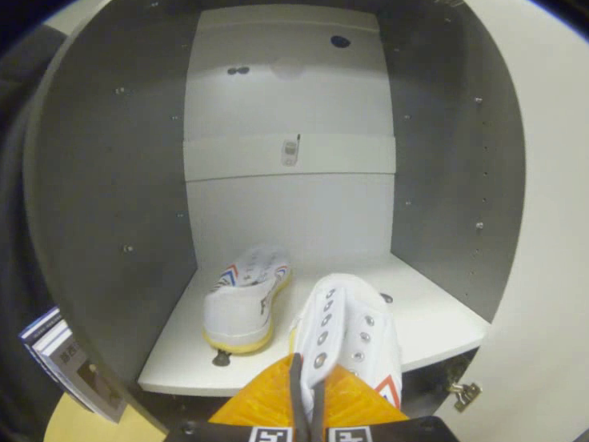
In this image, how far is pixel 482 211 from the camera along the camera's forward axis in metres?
0.222

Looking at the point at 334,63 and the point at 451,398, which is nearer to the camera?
the point at 451,398

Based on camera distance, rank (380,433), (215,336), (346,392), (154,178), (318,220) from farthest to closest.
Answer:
(318,220)
(154,178)
(215,336)
(346,392)
(380,433)

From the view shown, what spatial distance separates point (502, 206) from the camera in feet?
0.630

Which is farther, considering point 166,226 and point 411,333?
point 166,226

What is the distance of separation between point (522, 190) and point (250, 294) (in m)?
0.257

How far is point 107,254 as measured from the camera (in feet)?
0.525

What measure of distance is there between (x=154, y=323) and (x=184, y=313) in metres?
0.048

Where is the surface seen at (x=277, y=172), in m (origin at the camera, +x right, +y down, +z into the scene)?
(-0.026, -0.084, 0.391)

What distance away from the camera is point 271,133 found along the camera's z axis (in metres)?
0.380

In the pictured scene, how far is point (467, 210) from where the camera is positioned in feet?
0.807

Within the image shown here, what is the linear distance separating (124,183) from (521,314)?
0.362 meters

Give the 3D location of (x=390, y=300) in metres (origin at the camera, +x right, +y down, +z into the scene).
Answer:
(0.112, 0.104, 0.277)

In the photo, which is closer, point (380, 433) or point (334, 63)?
point (380, 433)

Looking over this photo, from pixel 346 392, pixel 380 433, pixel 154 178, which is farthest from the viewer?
pixel 154 178

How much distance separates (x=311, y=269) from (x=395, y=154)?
0.842 feet

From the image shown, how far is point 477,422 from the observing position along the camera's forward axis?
139 millimetres

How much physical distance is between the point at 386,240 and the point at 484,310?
0.787 feet

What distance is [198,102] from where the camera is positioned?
1.165ft

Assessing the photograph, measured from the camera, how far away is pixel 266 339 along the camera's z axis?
0.195 metres

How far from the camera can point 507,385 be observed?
0.417ft

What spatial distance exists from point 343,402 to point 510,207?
9.04 inches

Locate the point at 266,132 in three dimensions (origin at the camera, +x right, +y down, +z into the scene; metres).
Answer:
(-0.044, -0.155, 0.378)
